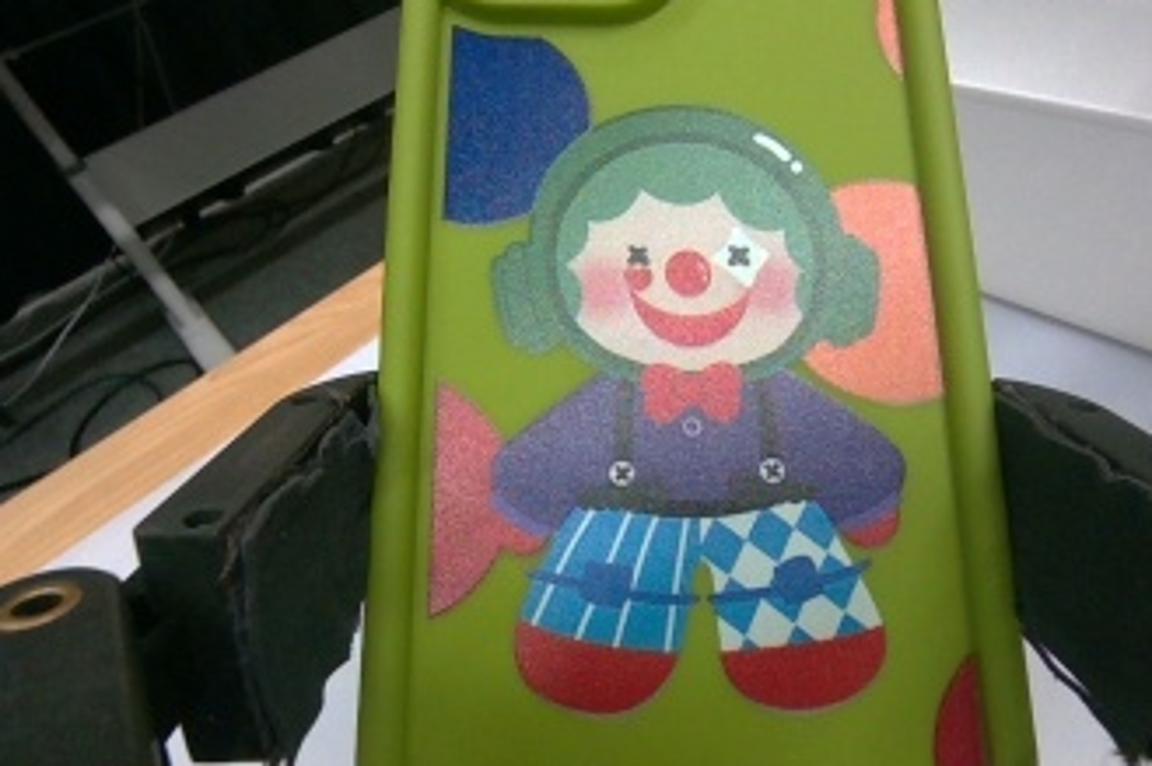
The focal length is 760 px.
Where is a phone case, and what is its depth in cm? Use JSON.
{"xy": [695, 620], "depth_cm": 8.2}
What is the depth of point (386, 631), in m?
0.08
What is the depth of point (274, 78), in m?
1.53
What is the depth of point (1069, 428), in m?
0.08
